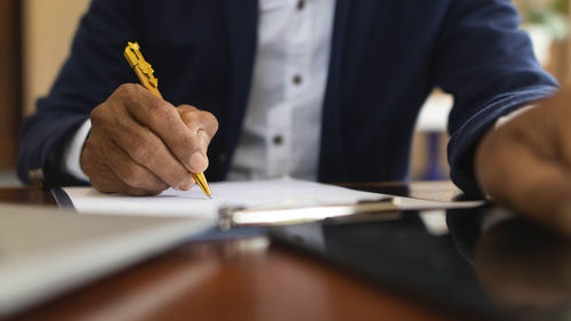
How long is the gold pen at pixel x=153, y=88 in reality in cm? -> 13.6 centimeters
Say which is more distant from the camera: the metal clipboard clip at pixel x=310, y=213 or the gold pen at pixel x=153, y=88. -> The gold pen
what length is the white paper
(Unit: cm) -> 28.7 centimeters
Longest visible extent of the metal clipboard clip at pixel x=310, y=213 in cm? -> 11.0 centimeters
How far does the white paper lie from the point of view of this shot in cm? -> 57.2 centimeters
